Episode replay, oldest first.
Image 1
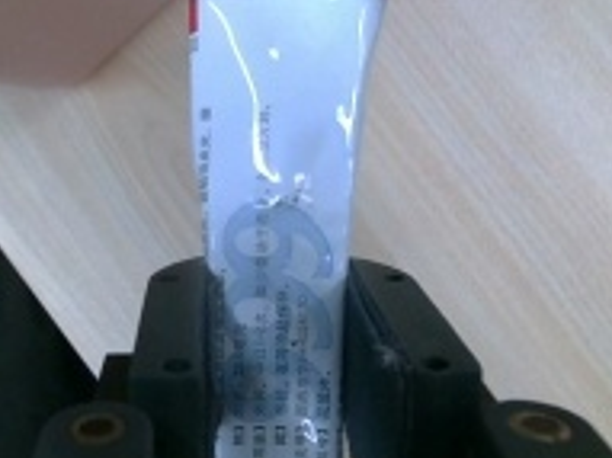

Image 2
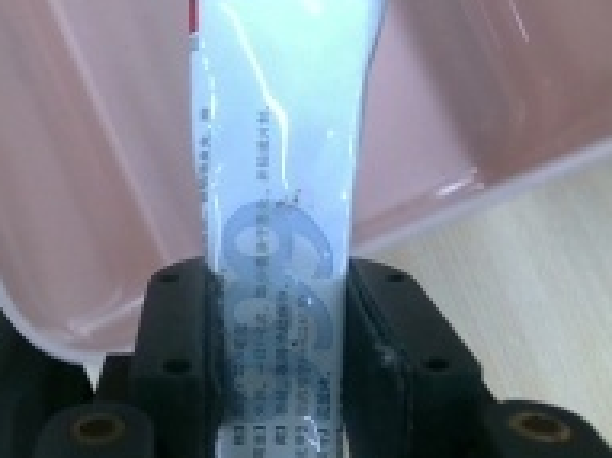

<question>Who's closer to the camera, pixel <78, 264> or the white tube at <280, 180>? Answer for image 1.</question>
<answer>white tube at <280, 180></answer>
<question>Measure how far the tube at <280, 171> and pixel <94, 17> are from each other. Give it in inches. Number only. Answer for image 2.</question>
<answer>8.4</answer>
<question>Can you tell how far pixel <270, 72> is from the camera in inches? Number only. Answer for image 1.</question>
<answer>3.6</answer>
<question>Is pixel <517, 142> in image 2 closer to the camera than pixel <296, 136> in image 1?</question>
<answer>No</answer>
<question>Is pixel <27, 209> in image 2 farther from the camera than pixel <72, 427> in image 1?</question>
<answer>Yes</answer>
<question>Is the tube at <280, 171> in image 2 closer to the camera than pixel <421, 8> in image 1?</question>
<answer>Yes</answer>
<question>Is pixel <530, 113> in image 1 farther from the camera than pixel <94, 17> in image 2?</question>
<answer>No</answer>
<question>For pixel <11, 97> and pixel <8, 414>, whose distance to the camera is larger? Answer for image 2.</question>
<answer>pixel <8, 414></answer>
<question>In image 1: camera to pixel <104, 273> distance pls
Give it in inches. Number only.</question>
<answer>9.4</answer>
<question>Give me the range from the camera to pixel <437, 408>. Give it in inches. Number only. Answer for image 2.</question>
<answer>3.0</answer>
